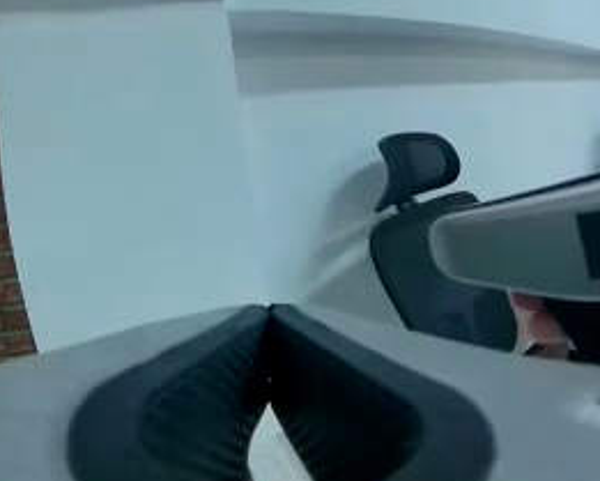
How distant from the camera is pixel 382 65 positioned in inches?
36.40

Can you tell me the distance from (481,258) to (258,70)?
78.4cm

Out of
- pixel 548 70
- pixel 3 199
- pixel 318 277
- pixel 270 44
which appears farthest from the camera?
pixel 548 70

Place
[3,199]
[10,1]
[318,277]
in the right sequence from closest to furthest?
[10,1]
[3,199]
[318,277]

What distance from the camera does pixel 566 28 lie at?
1.19 m

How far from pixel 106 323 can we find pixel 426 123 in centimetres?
101.8

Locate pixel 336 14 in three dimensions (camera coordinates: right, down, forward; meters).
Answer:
(0.093, -0.500, 0.670)

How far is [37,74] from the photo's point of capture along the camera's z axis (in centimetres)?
42.0

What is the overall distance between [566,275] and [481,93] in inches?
52.28

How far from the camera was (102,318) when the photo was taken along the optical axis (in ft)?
1.81

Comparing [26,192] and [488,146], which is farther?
[488,146]

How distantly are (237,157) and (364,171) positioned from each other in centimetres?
46.7

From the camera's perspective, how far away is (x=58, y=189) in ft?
1.57

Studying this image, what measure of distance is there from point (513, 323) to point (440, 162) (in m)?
0.54

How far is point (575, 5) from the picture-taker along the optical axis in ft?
4.08

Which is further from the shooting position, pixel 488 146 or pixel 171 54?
pixel 488 146

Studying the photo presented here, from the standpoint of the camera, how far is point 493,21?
3.021 ft

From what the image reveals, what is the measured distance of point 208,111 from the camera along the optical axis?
21.98 inches

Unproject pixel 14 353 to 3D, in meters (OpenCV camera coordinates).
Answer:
(-0.631, 0.297, 0.666)

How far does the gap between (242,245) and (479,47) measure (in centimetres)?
117.6

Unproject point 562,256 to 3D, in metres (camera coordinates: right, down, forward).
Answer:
(0.081, 0.009, 0.098)

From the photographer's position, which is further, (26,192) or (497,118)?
(497,118)

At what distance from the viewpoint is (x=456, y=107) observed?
3.592 ft
